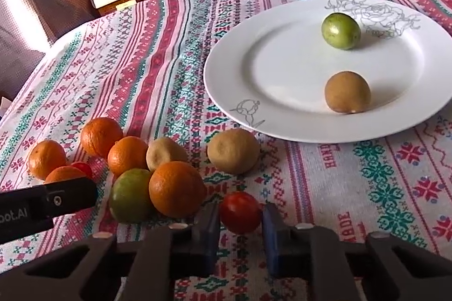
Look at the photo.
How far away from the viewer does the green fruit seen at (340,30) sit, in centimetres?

26.4cm

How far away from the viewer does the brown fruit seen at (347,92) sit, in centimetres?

20.6cm

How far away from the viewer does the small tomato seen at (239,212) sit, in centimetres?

13.8cm

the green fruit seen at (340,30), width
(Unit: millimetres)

35mm

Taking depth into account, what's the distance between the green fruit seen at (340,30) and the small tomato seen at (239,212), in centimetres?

18.8cm

